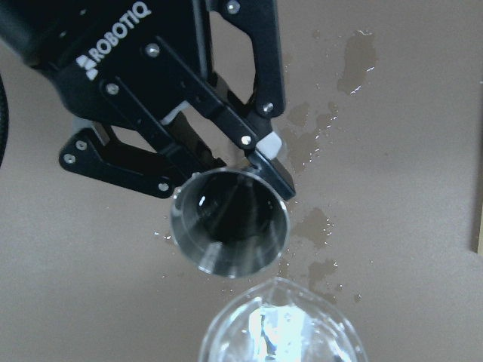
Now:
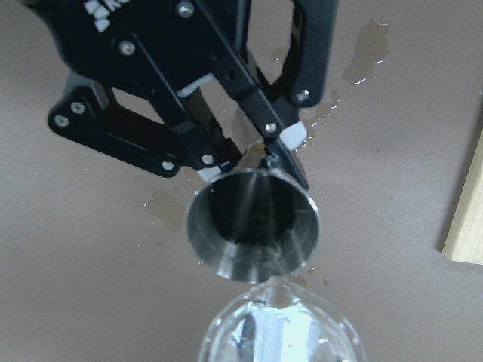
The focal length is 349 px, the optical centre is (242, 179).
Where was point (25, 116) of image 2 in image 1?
[51, 166]
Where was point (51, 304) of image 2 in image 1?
[86, 346]
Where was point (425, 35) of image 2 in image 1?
[411, 37]
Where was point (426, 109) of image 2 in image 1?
[427, 107]
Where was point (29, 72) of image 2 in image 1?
[52, 126]
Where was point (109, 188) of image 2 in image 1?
[129, 223]
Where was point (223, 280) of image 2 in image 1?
hidden
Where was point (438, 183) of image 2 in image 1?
[457, 179]
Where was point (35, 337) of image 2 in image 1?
out of view
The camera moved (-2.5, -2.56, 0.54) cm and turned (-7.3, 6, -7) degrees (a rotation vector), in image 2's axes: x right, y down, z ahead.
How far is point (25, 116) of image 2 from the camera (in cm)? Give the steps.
In image 1: (51, 166)
Lens distortion: small
Corrected for the turn = (51, 166) rotated by (7.3, -6, 7) degrees = (3, 91)
Disparity in y = 91 - 116 = -25 px
Pixels from centre = 91 - 179 = -88 px
Depth = (focal length * move down - pixels from centre * move ahead) / disparity = (349 * (-2.56) - (-88) * 0.54) / (-25) = (-893.44 - (-47.52)) / (-25) = -845.92 / (-25) = 33.8 cm
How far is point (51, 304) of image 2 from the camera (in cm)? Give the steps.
In image 1: (86, 346)
Lens distortion: small
Corrected for the turn = (86, 346) rotated by (7.3, -6, 7) degrees = (32, 280)
Disparity in y = 280 - 304 = -24 px
Pixels from centre = 280 - 179 = 101 px
Depth = (focal length * move down - pixels from centre * move ahead) / disparity = (349 * (-2.56) - 101 * 0.54) / (-24) = (-893.44 - 54.54) / (-24) = -947.98 / (-24) = 39.5 cm
